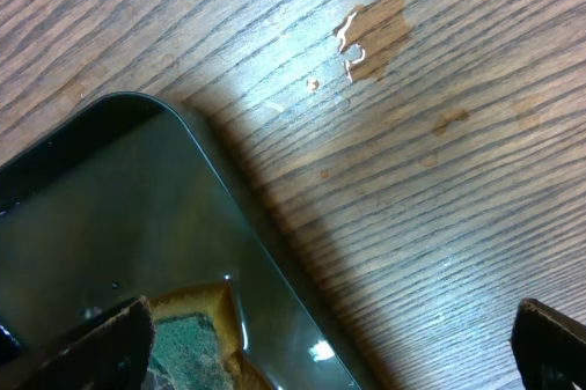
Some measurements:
If arms enter from the left and right edges of the photo and the nearer arm always does the grasp, should the right arm take the black tray at column 80, row 193?
no
To drag the black tray at column 80, row 193 toward the middle of the image, which side of it do you hold, right or left?
right
